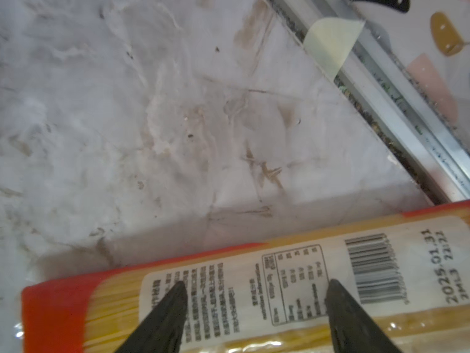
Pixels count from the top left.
To point right at the red-ended pack at pixel [415, 262], I need to shift 7.5 centimeters to the right and 1.0 centimeters up.
Along the tool axis, the red-ended pack at pixel [415, 262] sits beyond the tool tip by 0.6 centimeters.
